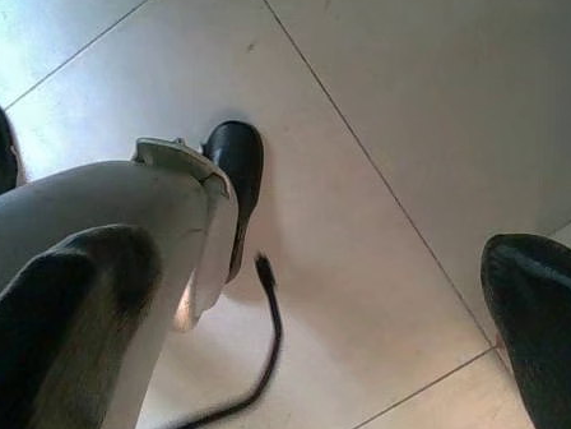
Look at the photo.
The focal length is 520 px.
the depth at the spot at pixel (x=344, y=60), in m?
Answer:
The spot at pixel (x=344, y=60) has a depth from the camera of 0.577m.
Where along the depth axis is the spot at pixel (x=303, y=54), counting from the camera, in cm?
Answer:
The spot at pixel (x=303, y=54) is at a depth of 57.8cm.
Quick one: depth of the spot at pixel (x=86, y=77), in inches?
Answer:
Seen from the camera, the spot at pixel (x=86, y=77) lies at a depth of 23.4in.
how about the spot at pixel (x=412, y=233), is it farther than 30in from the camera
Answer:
no
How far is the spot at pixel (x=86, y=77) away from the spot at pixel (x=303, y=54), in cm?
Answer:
The distance from the spot at pixel (x=86, y=77) to the spot at pixel (x=303, y=54) is 25.3cm.
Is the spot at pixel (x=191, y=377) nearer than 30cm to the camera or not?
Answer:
no
